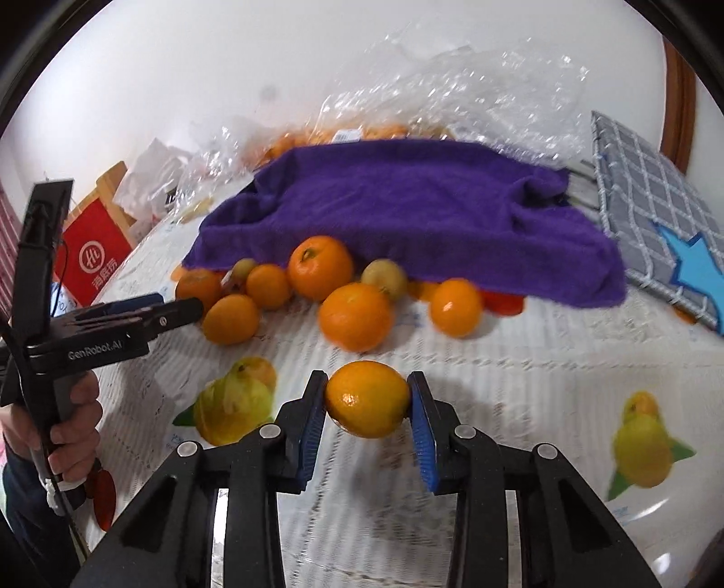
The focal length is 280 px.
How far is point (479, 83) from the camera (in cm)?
26.4
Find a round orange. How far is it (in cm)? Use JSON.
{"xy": [456, 305], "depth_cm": 14.2}
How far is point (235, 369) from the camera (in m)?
0.161
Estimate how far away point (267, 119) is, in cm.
46.5
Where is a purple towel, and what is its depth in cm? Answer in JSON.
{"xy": [446, 209], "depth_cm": 23.4}
